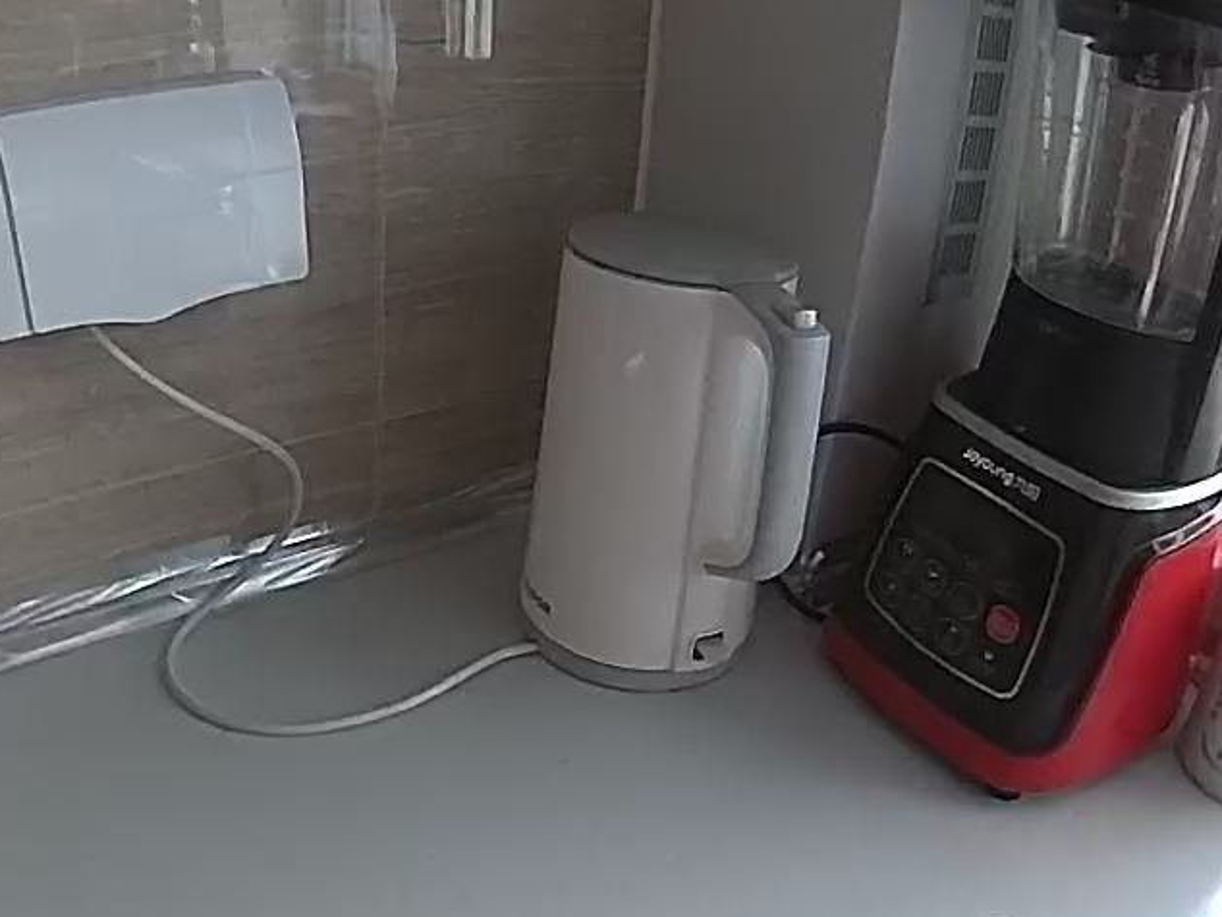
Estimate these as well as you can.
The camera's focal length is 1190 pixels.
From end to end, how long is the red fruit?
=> not in frame
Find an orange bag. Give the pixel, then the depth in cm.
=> not in view
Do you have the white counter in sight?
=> yes
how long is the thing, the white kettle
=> 26.4cm
